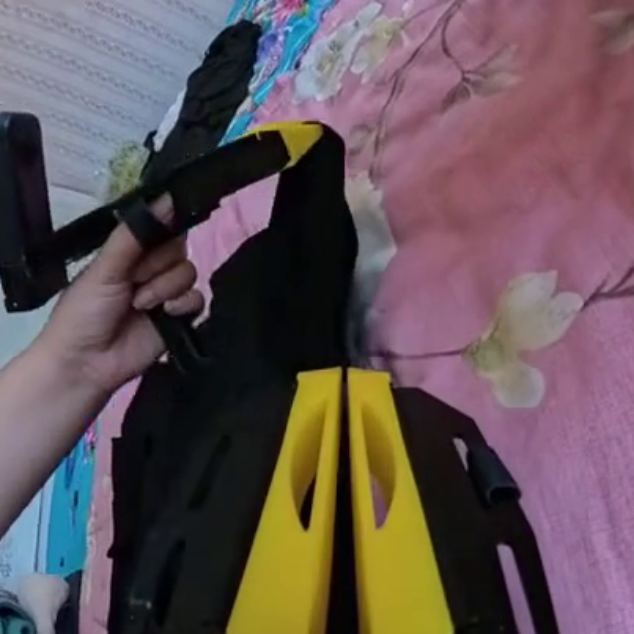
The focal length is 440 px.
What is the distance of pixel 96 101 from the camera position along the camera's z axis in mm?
1553

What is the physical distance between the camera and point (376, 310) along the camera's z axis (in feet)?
0.785

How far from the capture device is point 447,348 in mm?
189

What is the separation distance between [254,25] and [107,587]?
103.9cm

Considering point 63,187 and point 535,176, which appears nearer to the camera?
point 535,176

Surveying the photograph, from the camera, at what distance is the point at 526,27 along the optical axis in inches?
8.28

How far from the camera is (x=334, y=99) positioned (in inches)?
14.34

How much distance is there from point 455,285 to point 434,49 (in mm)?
186

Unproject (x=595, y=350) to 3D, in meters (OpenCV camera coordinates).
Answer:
(0.095, 0.009, 0.132)

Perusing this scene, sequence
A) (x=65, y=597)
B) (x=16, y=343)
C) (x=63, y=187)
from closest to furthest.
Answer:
(x=65, y=597), (x=16, y=343), (x=63, y=187)

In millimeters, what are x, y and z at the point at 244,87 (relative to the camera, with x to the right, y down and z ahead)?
(-128, -406, 727)

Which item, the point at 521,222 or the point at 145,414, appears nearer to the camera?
the point at 521,222

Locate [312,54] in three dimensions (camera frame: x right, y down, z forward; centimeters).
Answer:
(-0.7, -27.8, 42.7)

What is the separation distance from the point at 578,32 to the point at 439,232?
0.134 m

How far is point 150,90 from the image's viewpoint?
5.122 ft

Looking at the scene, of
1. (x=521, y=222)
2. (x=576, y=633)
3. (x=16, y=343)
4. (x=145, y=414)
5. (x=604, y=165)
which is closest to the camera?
(x=576, y=633)

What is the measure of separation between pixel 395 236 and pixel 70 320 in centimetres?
19.8

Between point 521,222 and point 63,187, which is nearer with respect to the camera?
point 521,222

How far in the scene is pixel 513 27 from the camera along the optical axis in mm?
218

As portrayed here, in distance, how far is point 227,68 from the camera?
2.507 ft

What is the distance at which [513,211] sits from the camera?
186mm

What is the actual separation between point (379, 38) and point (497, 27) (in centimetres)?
12.9

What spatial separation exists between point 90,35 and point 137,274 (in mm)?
1672
